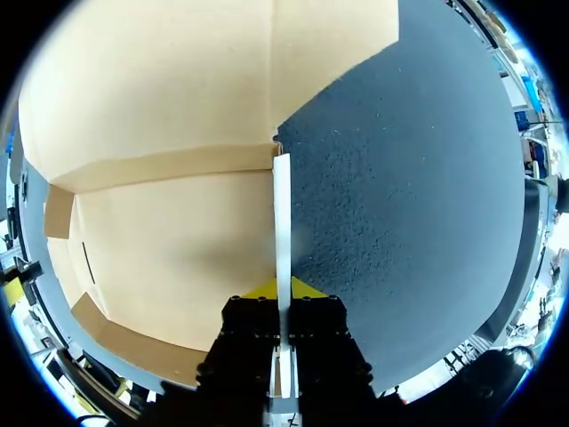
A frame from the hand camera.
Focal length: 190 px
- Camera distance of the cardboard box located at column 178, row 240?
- 10.2 cm
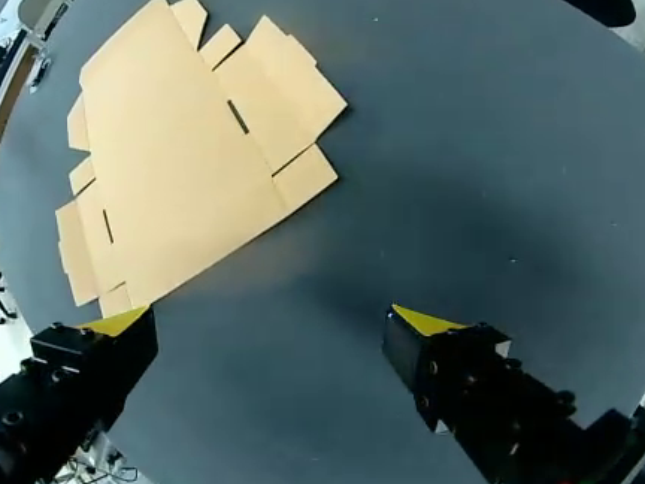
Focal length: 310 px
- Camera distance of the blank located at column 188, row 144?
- 27.1 cm
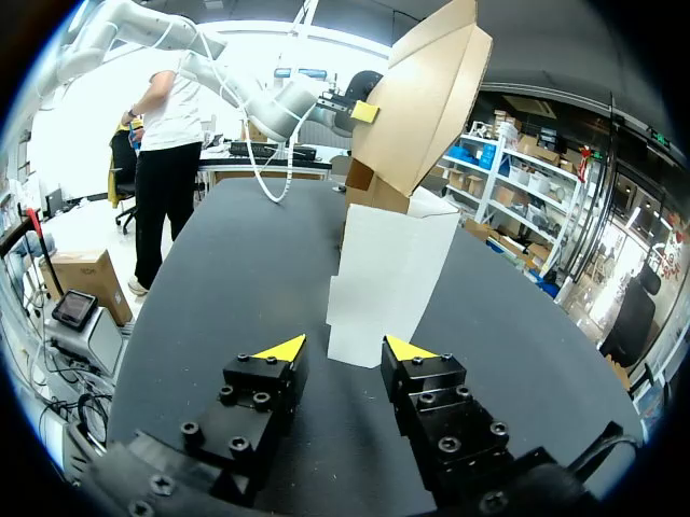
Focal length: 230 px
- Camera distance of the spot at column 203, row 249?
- 27.4 cm
